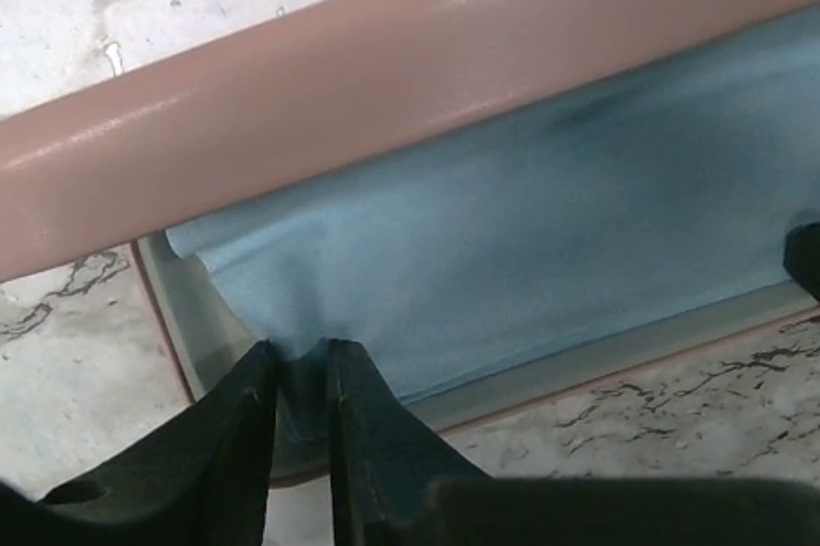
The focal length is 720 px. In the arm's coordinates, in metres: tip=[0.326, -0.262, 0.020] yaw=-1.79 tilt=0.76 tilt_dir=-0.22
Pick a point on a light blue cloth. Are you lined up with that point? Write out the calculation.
Light blue cloth: at (616, 205)
Going straight down, the gripper lands at: (302, 356)
Error right in the image ≈ 0.064 m
Error up in the image ≈ 0.032 m
Image right, in the arm's axes = (cos(yaw), sin(yaw)) = (cos(-1.79), sin(-1.79)) = (-0.217, -0.976)
Image up, in the arm's axes = (-sin(yaw), cos(yaw)) = (0.976, -0.217)
Move = error right × image right + error up × image up = 0.064 × (-0.217, -0.976) + 0.032 × (0.976, -0.217) = (0.017, -0.069) m
Goal = tip + move = (0.326, -0.262) + (0.017, -0.069) = (0.343, -0.331) m
Length of the move = √(0.017² + (-0.069)²) = 0.071 m
Lined up (within 0.02 m)? 0.071 ≥ 0.02, so no
